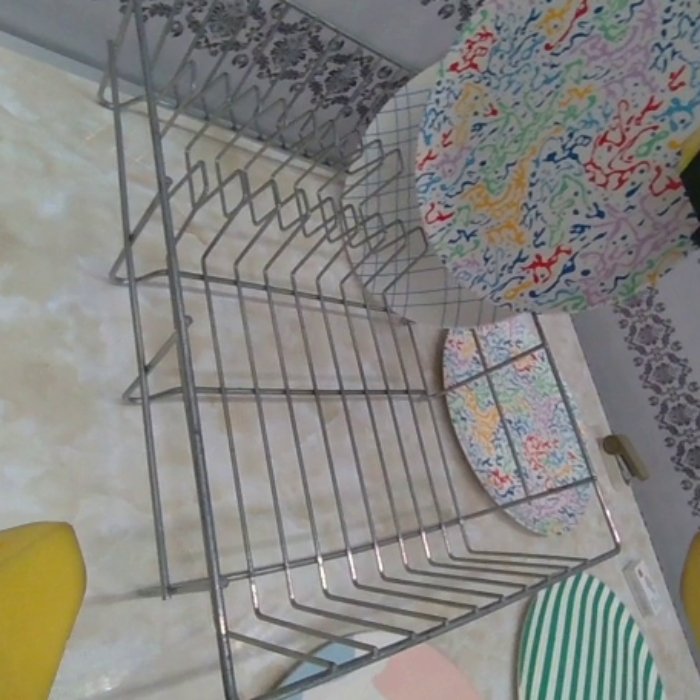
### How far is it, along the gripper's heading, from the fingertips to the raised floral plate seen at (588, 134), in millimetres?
320

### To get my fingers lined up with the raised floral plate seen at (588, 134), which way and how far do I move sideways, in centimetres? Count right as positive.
+12.7

